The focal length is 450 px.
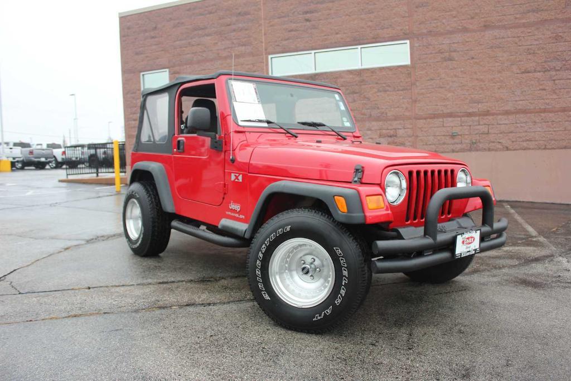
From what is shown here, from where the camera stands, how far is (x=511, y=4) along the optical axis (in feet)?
32.8

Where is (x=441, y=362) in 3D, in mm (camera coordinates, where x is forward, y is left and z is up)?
(2668, -937, -1028)

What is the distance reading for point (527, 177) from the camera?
33.3 feet

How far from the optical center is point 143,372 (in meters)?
2.56

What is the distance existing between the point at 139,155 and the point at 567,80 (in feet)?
30.4

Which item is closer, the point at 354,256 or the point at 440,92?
the point at 354,256

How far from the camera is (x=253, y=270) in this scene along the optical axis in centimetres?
324

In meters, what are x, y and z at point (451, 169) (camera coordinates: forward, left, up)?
(3.43, -1.28, 0.16)

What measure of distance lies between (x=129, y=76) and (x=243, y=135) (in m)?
11.5

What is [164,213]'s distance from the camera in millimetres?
5078

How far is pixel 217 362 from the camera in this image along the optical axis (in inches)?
105

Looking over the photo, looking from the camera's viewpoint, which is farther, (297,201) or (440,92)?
(440,92)

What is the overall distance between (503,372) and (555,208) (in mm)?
8008

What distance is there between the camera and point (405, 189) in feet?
10.0

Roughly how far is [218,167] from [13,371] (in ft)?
7.01

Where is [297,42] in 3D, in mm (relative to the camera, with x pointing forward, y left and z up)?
(11734, -316, 3906)

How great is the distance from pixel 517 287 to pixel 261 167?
2626 mm

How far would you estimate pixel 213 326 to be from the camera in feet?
10.6

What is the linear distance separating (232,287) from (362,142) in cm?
187

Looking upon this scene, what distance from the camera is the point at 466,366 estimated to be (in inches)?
103

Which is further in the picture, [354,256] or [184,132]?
[184,132]

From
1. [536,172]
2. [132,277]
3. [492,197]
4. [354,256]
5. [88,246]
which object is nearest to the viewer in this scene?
[354,256]

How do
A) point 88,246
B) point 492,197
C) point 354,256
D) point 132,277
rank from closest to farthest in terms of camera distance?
point 354,256 → point 492,197 → point 132,277 → point 88,246
